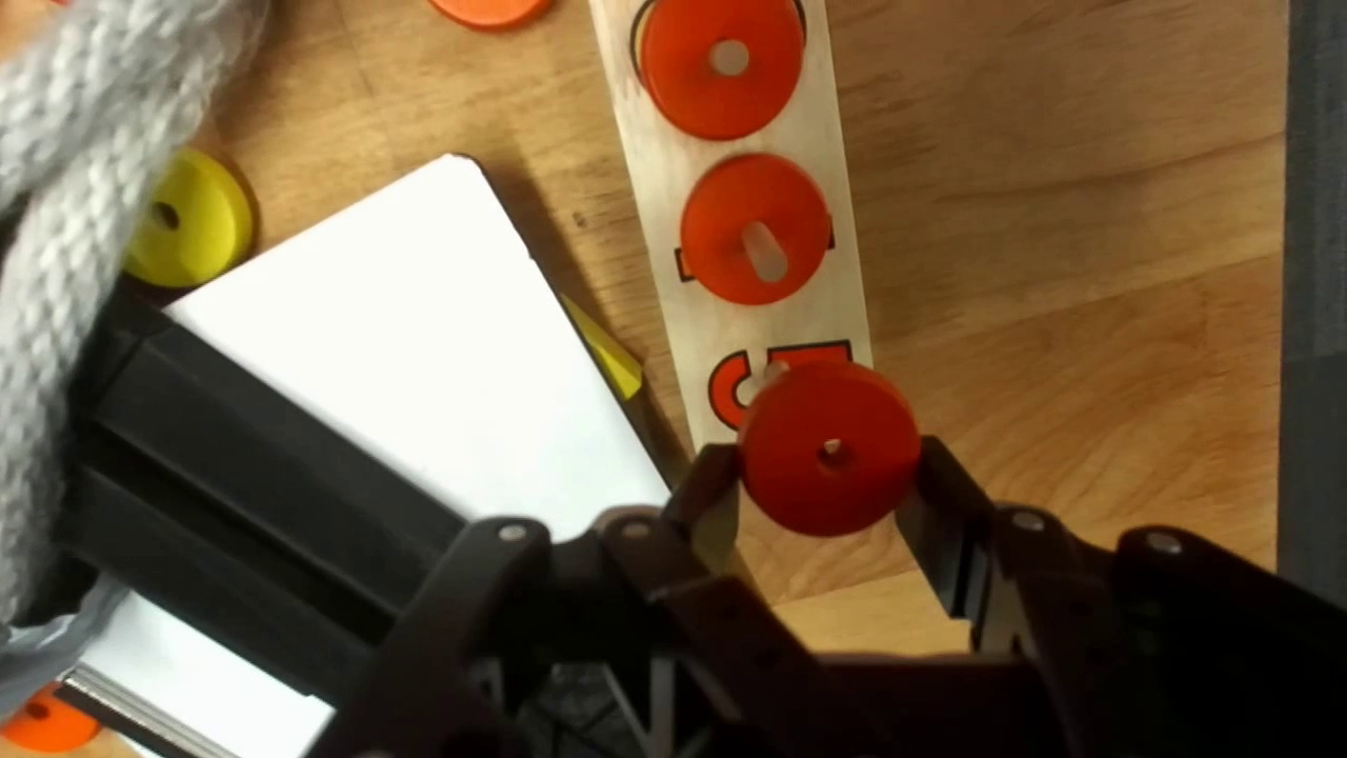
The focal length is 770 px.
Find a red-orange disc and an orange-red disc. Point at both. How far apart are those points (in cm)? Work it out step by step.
Red-orange disc: pixel (829, 440), depth ≈ 15.2 cm
Orange-red disc: pixel (755, 187), depth ≈ 18.4 cm
Difference in the image plane ≈ 5.9 cm
Depth difference = 18.4 - 15.2 = 3.2 cm
Total distance = √(difference in the image plane² + depth difference²) = √(5.9² + 3.2²) = 6.7 cm
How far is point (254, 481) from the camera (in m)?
0.192
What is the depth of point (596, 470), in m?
0.211
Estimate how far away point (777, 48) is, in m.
0.173
